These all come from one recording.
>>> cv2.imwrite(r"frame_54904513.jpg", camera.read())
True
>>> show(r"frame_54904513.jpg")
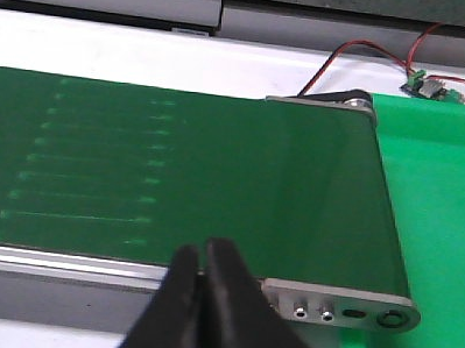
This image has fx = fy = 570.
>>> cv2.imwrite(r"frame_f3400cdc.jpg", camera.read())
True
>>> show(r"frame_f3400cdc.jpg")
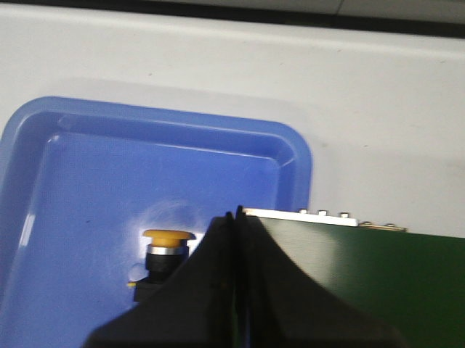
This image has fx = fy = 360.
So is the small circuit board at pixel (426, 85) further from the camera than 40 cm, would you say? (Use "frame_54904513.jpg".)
yes

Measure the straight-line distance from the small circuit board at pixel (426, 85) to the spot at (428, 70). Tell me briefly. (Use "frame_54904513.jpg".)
Roughly 5.0 cm.

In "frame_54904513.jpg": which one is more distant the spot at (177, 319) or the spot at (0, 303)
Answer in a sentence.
It's the spot at (0, 303).

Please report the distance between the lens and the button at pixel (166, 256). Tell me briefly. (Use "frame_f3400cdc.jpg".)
Around 27.0 cm.

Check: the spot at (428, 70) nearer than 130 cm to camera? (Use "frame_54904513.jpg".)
yes

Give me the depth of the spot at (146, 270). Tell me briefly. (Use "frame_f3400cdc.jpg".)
Roughly 27.6 cm from the viewpoint.

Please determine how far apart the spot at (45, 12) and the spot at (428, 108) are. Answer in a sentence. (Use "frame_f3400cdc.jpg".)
That's roughly 38.3 cm.

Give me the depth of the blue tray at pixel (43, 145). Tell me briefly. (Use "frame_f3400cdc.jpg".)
Depth: 32.1 cm.

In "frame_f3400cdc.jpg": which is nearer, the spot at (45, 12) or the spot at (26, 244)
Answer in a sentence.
The spot at (26, 244) sits closer.

